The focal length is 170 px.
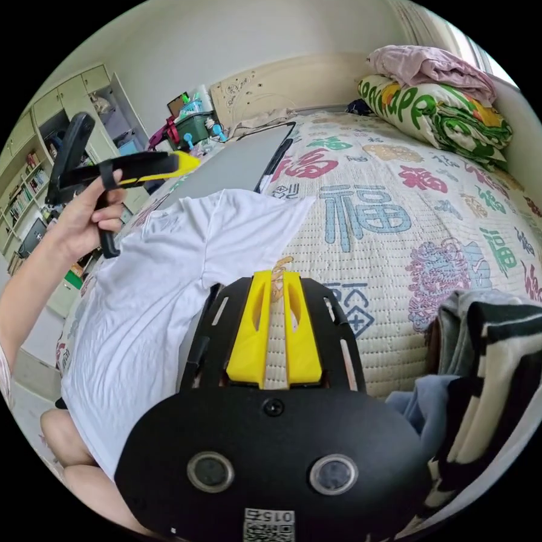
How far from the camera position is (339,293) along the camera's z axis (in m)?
0.324

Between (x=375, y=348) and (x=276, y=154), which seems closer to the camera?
(x=375, y=348)

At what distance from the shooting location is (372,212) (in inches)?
17.00

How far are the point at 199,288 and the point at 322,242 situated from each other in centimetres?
31.7

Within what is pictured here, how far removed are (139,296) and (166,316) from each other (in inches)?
7.55

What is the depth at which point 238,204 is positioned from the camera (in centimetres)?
55.9

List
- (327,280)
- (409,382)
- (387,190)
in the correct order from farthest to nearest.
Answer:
1. (387,190)
2. (327,280)
3. (409,382)

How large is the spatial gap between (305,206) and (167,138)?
3999 mm

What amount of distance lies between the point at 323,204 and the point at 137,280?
0.699m

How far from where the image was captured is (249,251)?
45.3cm

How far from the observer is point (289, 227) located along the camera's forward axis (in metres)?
0.476

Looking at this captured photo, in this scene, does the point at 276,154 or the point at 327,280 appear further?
the point at 276,154

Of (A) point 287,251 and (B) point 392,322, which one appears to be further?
(A) point 287,251

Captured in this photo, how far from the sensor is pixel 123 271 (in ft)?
2.046

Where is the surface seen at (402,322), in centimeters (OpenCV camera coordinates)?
(23.9, 9.2, 25.0)

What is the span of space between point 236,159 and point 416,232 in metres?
1.164

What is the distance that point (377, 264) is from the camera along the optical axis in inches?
13.12

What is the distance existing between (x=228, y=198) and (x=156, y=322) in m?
0.472

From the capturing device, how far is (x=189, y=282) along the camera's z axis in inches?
15.43

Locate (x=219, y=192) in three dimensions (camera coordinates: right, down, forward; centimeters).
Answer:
(-20.0, -30.8, 62.0)

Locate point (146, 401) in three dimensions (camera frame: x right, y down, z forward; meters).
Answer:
(-0.284, 0.290, 0.257)

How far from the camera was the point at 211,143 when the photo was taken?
2.102 m

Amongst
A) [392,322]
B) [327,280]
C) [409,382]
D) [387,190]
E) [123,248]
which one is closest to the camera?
[409,382]
